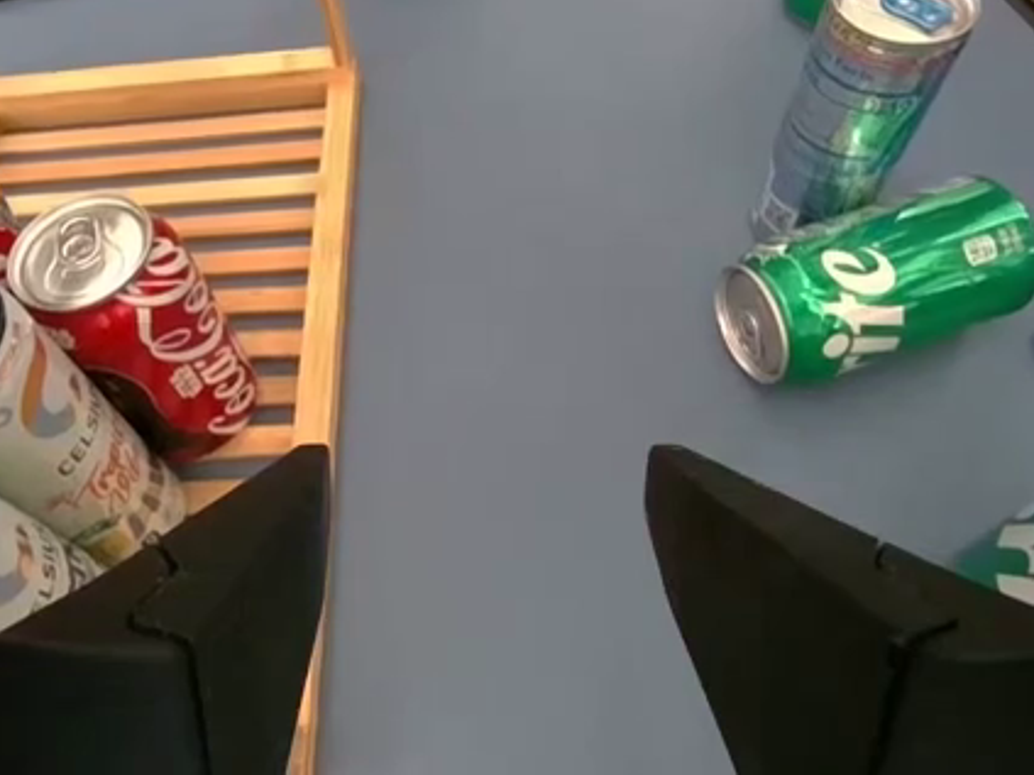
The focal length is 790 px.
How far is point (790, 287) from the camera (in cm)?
32.5
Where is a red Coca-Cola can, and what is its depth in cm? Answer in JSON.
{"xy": [106, 282], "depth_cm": 28.6}
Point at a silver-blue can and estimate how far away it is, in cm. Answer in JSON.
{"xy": [900, 18], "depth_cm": 29.7}
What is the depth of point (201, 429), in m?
0.357
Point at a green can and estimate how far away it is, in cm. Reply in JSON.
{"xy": [866, 284], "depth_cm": 32.1}
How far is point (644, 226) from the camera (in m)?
0.431
